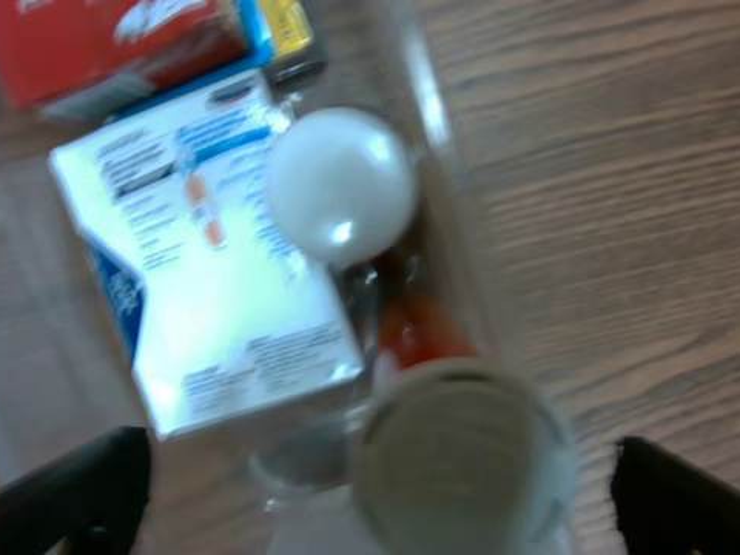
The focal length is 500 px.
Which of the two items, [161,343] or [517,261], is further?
[517,261]

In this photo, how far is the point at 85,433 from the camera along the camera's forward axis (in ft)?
0.778

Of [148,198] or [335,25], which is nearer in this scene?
[148,198]

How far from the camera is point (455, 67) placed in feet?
0.655

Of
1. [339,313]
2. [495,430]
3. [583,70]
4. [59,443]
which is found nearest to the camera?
[495,430]

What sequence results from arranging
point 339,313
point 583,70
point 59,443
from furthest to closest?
point 59,443
point 583,70
point 339,313

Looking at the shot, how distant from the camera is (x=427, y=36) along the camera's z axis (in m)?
0.199

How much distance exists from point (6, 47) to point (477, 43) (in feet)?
0.525

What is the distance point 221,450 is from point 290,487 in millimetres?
36

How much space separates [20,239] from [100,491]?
19.2cm

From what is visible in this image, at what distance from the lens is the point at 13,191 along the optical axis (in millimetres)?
223

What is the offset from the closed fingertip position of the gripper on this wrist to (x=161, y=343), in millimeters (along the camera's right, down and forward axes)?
(-76, -11, 85)

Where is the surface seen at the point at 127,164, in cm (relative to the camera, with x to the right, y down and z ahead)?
(-8.3, -3.9, 17.2)

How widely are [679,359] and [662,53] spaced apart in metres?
0.125

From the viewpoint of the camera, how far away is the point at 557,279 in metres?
0.208

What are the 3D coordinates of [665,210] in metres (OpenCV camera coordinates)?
(0.120, -0.027, 0.200)

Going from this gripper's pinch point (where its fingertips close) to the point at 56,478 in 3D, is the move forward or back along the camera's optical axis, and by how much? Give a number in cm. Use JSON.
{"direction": "back", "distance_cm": 2.4}

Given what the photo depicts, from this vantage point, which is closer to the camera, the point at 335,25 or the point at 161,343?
the point at 161,343

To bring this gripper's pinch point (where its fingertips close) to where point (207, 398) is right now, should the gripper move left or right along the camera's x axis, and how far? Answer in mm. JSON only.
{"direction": "left", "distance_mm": 60}

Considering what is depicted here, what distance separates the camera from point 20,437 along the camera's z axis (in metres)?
0.240

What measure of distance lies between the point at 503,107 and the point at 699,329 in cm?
12.4

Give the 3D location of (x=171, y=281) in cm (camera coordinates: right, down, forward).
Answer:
(-6.9, 0.1, 17.6)

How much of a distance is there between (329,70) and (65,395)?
0.190 metres

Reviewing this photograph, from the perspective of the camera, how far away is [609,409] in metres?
0.214

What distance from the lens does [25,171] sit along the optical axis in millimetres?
221

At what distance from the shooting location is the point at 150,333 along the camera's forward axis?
180 mm

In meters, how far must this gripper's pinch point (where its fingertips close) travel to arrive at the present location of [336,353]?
0.082
